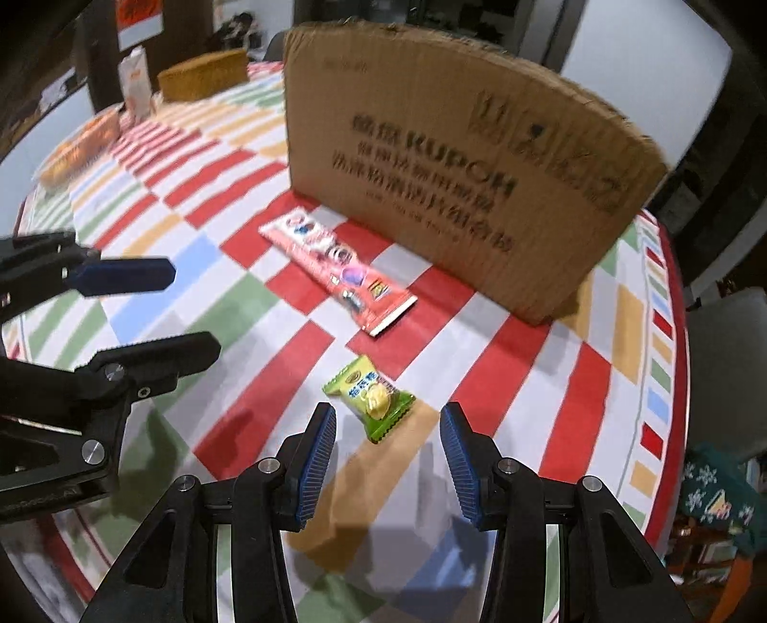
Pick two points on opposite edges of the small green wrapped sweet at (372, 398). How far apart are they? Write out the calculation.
Actual size: about 4.4 cm
Edge pixels: (342, 368), (397, 423)
Size in the image = sqrt((397 - 342)^2 + (423 - 368)^2) = 78 px
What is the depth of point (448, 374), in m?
0.177
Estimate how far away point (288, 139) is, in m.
0.184
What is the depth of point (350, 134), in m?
0.156
